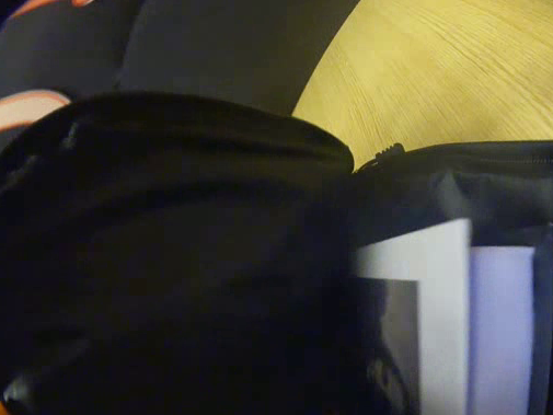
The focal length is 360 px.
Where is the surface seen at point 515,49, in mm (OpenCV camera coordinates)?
(127, -121, 160)

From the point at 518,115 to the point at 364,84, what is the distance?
210 millimetres

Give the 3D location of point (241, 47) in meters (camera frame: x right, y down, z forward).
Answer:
(-0.076, -0.267, 0.475)

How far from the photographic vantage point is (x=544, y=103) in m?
0.139

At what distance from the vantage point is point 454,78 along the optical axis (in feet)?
0.689

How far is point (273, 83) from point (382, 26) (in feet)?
0.787

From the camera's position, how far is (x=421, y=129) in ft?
0.790

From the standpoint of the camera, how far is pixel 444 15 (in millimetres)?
231

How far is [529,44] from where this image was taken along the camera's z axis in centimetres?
15.0

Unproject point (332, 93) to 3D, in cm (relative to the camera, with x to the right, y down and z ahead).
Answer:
(5.8, -16.5, 42.5)

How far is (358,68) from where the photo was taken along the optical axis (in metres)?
0.365

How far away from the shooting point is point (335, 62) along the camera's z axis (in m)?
0.441

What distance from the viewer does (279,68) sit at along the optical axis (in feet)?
1.704

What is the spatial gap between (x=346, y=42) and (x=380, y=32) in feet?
0.317

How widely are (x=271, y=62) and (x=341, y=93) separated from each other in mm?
175

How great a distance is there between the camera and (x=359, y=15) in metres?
0.406

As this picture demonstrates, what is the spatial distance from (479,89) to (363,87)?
171 mm
